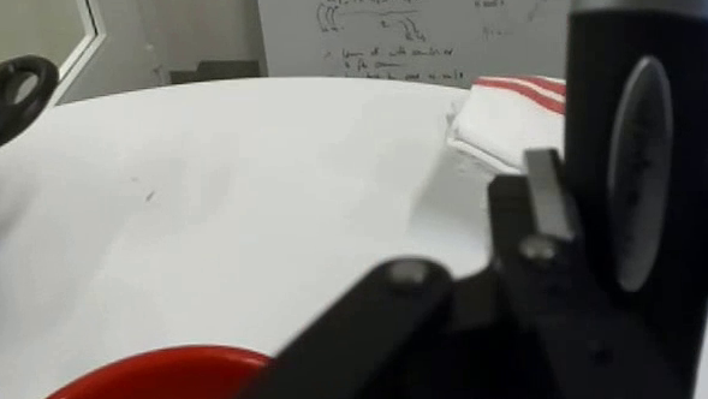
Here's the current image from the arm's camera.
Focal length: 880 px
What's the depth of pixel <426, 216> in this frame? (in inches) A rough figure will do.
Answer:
It's 23in away.
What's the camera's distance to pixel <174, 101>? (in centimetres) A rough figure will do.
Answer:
That's 73cm.
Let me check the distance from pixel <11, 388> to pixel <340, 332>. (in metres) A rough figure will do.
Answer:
Looks like 0.45m.
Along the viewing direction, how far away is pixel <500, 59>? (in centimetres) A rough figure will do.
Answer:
199cm.
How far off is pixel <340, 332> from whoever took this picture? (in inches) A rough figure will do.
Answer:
Looks like 4in.
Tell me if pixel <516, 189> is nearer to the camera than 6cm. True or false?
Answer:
False
